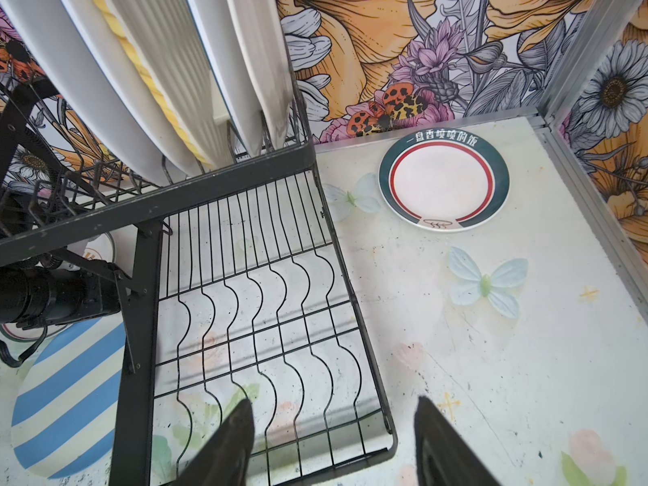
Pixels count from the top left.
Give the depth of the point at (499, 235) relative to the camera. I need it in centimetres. Roughly 39.3 cm
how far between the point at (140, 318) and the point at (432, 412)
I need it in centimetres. Roughly 40.1 cm
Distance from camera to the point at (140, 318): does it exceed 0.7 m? No
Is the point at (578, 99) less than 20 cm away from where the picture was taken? No
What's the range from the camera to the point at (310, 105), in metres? Roughly 0.502 m
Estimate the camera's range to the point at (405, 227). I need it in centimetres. Roughly 42.4 cm
